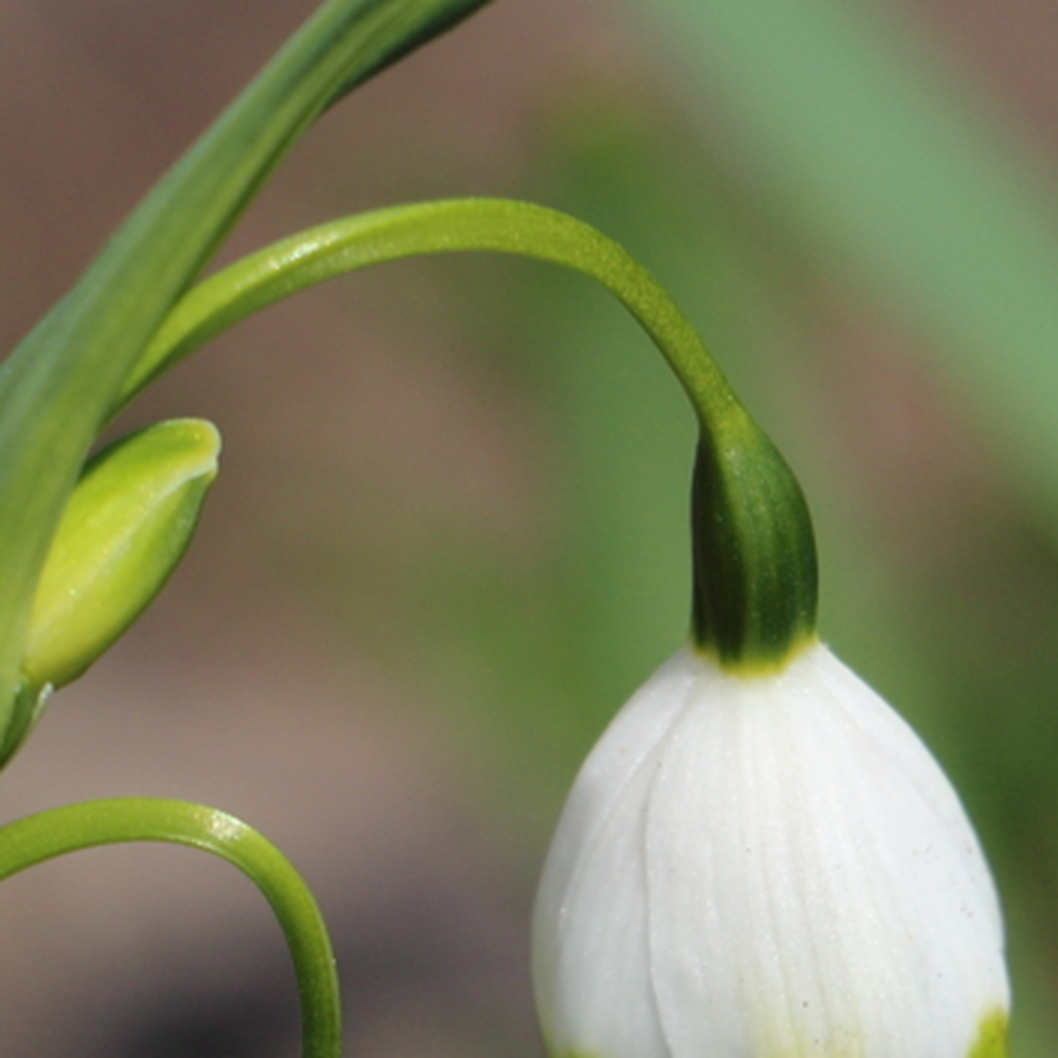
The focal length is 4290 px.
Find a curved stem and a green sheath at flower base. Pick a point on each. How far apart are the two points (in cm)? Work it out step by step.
Curved stem: at (442, 241), depth ≈ 12.1 cm
Green sheath at flower base: at (750, 549), depth ≈ 13.2 cm
Gap in the image plane ≈ 1.1 cm
Depth gap = 13.2 - 12.1 = 1.1 cm
Distance = √(gap in the image plane² + depth gap²) = √(1.1² + 1.1²) = 1.6 cm
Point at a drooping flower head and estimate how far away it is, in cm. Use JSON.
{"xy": [768, 936], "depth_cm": 13.6}
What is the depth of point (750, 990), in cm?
13.6
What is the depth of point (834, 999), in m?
0.14
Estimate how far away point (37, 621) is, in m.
0.13
